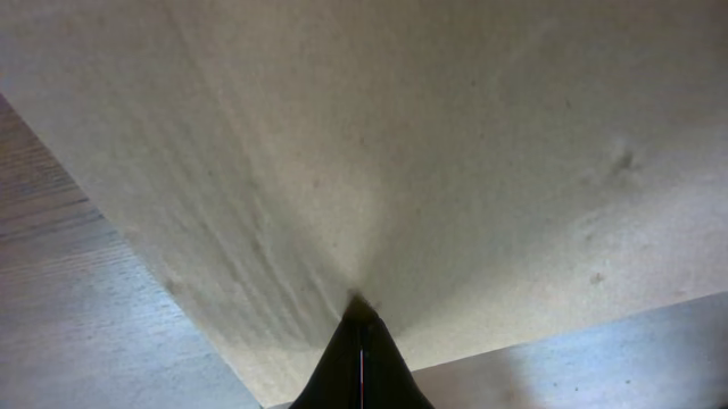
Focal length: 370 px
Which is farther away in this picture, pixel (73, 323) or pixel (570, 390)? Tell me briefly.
Out of pixel (73, 323) and pixel (570, 390), the one further from the camera is pixel (570, 390).
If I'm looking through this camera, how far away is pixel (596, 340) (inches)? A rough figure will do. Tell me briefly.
Seen from the camera, pixel (596, 340) lies at a depth of 10 inches.
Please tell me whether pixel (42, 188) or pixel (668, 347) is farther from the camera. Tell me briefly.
Out of pixel (42, 188) and pixel (668, 347), the one further from the camera is pixel (668, 347).
